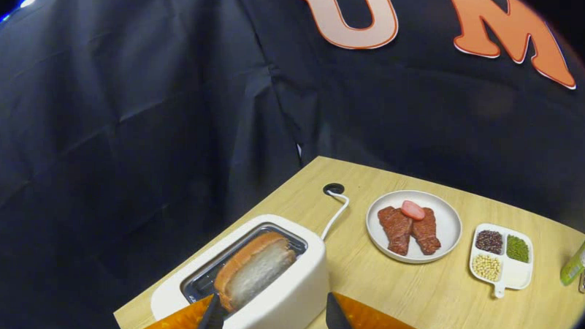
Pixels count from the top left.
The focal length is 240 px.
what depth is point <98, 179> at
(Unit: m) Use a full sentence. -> Along the camera's viewing axis, point <98, 179> is 0.548 m out.
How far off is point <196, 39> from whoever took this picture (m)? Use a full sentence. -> The depth of point <196, 39> is 0.728 m.
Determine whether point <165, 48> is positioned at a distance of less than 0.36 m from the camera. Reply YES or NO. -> NO
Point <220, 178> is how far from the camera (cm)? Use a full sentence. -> Relative to the camera, point <220, 178> sits at a depth of 92.8 cm.
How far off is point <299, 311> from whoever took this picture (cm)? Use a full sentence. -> In camera coordinates, point <299, 311> has a depth of 23.1 cm.
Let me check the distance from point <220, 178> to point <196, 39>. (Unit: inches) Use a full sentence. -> The Euclidean distance from point <220, 178> to point <196, 39> measures 25.2 in.
